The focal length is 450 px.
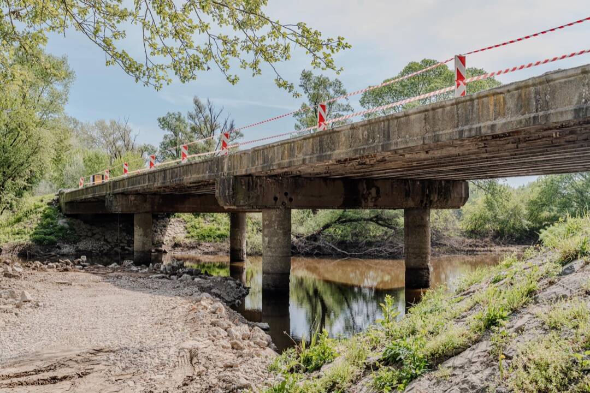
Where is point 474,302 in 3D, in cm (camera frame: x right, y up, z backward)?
(216, -127, -543)

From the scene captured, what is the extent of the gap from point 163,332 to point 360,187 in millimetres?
8300

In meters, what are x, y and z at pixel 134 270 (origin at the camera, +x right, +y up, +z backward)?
(-6.74, -3.10, -18.91)

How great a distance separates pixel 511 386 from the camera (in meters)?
3.45

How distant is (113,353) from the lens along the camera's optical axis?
6742 mm

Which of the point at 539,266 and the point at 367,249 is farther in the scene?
the point at 367,249

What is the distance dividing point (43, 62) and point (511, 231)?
30.4 meters

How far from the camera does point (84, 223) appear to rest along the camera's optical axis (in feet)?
105

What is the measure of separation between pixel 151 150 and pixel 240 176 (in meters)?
45.9

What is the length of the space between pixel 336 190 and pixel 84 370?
9290 millimetres

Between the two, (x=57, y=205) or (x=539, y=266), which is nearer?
(x=539, y=266)

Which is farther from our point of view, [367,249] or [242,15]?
[367,249]

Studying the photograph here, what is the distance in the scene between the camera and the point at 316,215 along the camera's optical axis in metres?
29.0

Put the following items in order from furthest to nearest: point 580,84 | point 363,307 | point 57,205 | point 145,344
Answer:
point 57,205 > point 363,307 > point 145,344 > point 580,84

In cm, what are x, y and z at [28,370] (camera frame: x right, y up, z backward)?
(-357, -234, -604)

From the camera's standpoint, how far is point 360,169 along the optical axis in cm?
1137

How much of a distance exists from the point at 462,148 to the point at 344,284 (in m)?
10.9

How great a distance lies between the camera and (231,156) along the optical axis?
13.0 m

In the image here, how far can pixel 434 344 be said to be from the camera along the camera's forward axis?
450 cm

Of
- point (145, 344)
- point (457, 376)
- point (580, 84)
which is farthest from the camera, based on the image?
point (145, 344)

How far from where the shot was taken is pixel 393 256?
1041 inches

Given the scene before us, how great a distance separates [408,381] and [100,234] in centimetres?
3116

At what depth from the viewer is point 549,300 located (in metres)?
4.40
